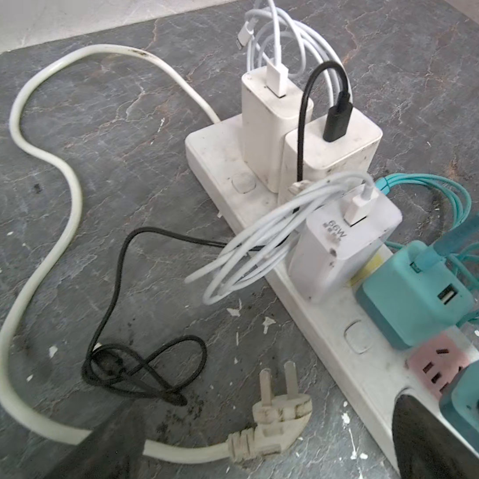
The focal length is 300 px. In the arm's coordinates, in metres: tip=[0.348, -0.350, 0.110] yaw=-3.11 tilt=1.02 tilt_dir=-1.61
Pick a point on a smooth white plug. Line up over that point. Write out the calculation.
Smooth white plug: at (283, 413)
Going straight down, the gripper lands at: (255, 429)
Error right in the image ≈ 0.015 m
Error up in the image ≈ 0.008 m
Image right, in the arm's axes = (cos(yaw), sin(yaw)) = (cos(-3.11), sin(-3.11)) = (-1.000, -0.032)
Image up, in the arm's axes = (-sin(yaw), cos(yaw)) = (0.032, -1.000)
Move = error right * image right + error up * image up = 0.015 * (-1.000, -0.032) + 0.008 * (0.032, -1.000) = (-0.015, -0.008) m
Goal = tip + move = (0.348, -0.350) + (-0.015, -0.008) = (0.333, -0.358) m
Distance to move = sqrt((-0.015)^2 + (-0.008)^2) = 0.017 m
Already lined up (within 0.02 m)? 0.017 < 0.02, so yes
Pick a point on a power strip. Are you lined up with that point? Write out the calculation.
Power strip: at (365, 365)
Going straight down, the gripper lands at: (255, 429)
Error right in the image ≈ 0.062 m
Error up in the image ≈ 0.029 m
Image right, in the arm's axes = (cos(yaw), sin(yaw)) = (cos(-3.11), sin(-3.11)) = (-1.000, -0.032)
Image up, in the arm's axes = (-sin(yaw), cos(yaw)) = (0.032, -1.000)
Move = error right * image right + error up * image up = 0.062 * (-1.000, -0.032) + 0.029 * (0.032, -1.000) = (-0.061, -0.031) m
Goal = tip + move = (0.348, -0.350) + (-0.061, -0.031) = (0.287, -0.381) m
Distance to move = sqrt((-0.061)^2 + (-0.031)^2) = 0.068 m
Lined up (within 0.02 m)? 0.068 >= 0.02, so no
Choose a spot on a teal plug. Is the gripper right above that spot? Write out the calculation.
Teal plug: at (415, 303)
Going straight down, the gripper lands at: (255, 429)
Error right in the image ≈ 0.075 m
Error up in the image ≈ 0.049 m
Image right, in the arm's axes = (cos(yaw), sin(yaw)) = (cos(-3.11), sin(-3.11)) = (-1.000, -0.032)
Image up, in the arm's axes = (-sin(yaw), cos(yaw)) = (0.032, -1.000)
Move = error right * image right + error up * image up = 0.075 * (-1.000, -0.032) + 0.049 * (0.032, -1.000) = (-0.073, -0.051) m
Goal = tip + move = (0.348, -0.350) + (-0.073, -0.051) = (0.275, -0.401) m
Distance to move = sqrt((-0.073)^2 + (-0.051)^2) = 0.089 m
Lined up (within 0.02 m)? 0.089 >= 0.02, so no
